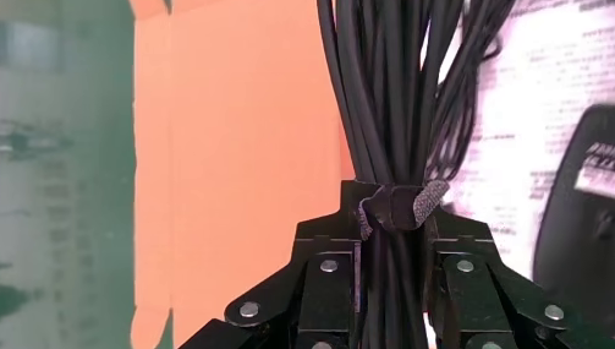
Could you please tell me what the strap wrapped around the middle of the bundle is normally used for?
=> Keeping cables tidily bundled together
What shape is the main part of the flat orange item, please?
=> Roughly rectangular
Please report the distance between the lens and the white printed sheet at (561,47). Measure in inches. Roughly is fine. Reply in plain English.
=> Roughly 9 in from the viewpoint.
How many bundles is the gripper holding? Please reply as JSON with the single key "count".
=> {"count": 1}
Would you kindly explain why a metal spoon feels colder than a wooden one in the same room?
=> Metal conducts heat away from your hand faster than wood does.
